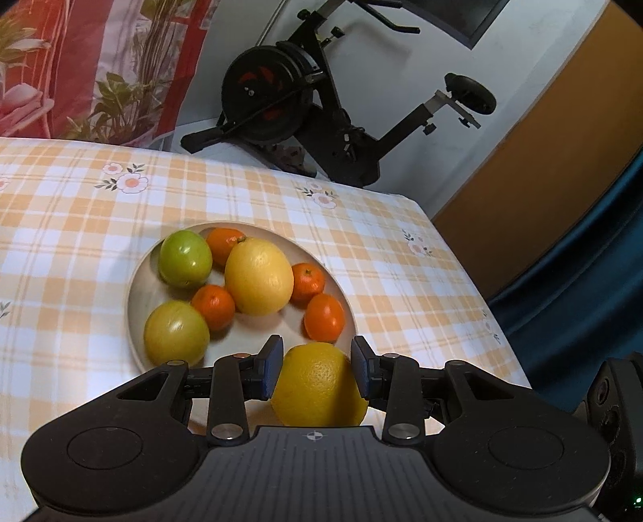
Estimate the real-world distance between the beige plate at pixel 248,332 and the lemon at pixel 257,274. Tell me briefly.
Answer:
Close to 5.3 cm.
Report the depth value at the beige plate. Answer in a sentence.
Answer:
I'd estimate 24.2 cm.
Measure the width of the lemon at pixel 257,274 from the image. Tell me briefly.
Answer:
Approximately 5.2 cm.
how far away is the lemon at pixel 257,274 from the camera in this shot
Answer in a sentence.
Answer:
Its depth is about 22.4 cm.
